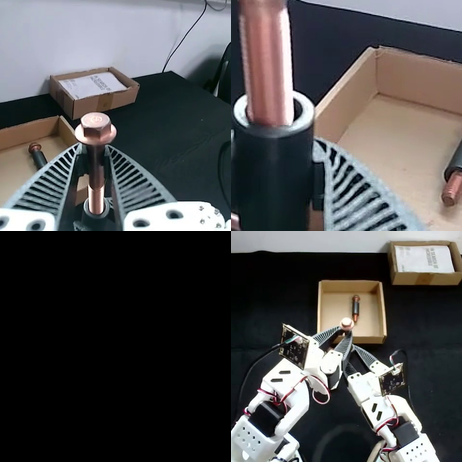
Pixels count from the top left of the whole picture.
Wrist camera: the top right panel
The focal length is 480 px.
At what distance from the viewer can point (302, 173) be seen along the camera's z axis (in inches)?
4.57

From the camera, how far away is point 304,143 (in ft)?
0.36

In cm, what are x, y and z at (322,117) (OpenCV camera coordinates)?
(-1.5, 0.1, 31.3)

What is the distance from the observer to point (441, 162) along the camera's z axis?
0.33 meters

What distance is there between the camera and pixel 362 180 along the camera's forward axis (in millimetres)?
110

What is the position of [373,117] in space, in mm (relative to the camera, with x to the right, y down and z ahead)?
(20, 1, 362)

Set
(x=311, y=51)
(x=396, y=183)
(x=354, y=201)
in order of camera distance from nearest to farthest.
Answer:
(x=354, y=201) < (x=396, y=183) < (x=311, y=51)

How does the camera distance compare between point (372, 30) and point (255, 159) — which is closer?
point (255, 159)

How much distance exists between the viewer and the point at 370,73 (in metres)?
0.37

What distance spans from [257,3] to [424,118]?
10.98 inches

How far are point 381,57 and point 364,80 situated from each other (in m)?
0.02

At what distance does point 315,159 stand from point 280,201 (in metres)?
0.01

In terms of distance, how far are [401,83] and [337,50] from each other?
8.9cm

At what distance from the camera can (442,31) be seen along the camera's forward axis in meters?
0.47

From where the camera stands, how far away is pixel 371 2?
1.611 ft

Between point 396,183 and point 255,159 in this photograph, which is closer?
point 255,159

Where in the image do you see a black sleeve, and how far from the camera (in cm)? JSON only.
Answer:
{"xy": [265, 175], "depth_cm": 11.3}

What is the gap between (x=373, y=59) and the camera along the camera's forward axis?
367 millimetres
